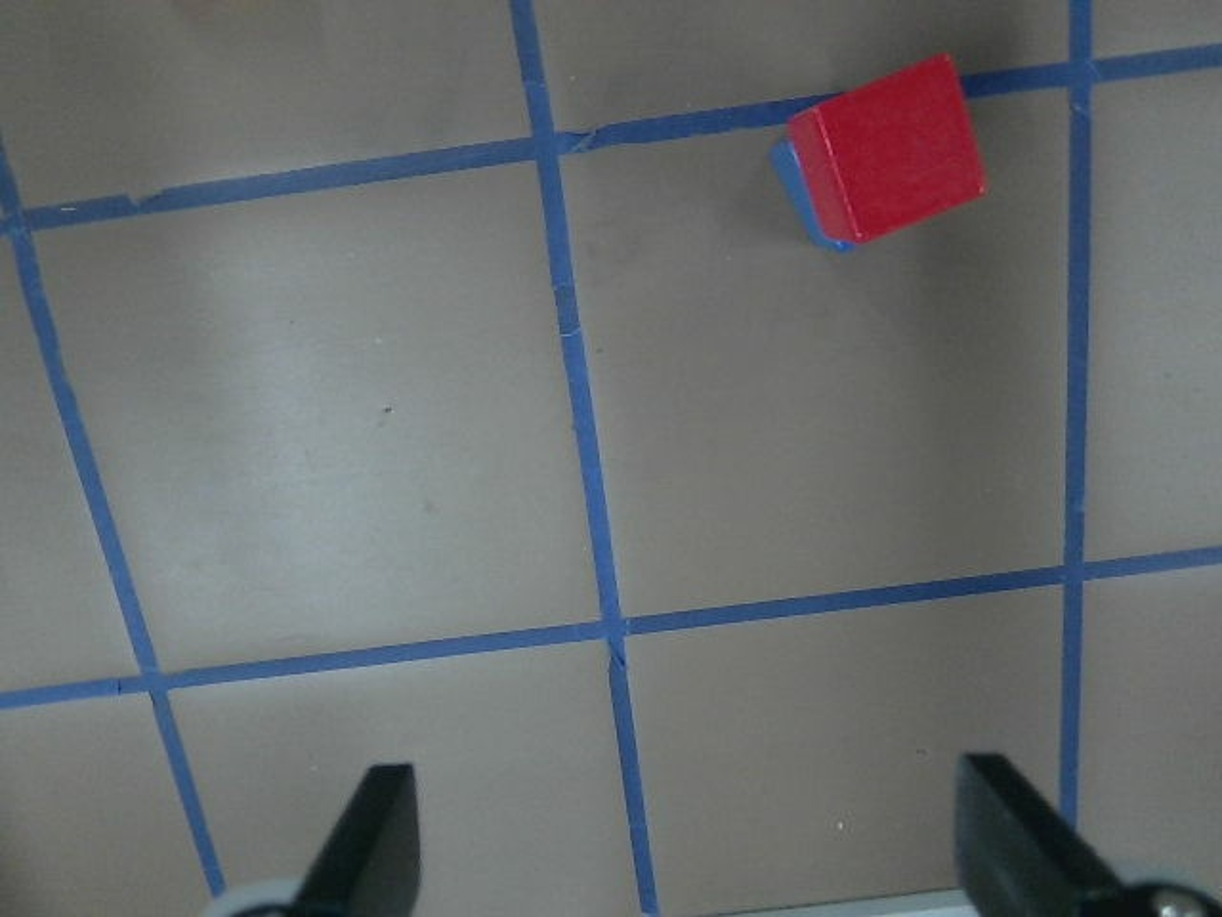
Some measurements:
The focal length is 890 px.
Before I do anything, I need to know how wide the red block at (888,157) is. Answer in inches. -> 2.4 inches
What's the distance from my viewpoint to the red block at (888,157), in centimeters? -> 31.1 centimeters
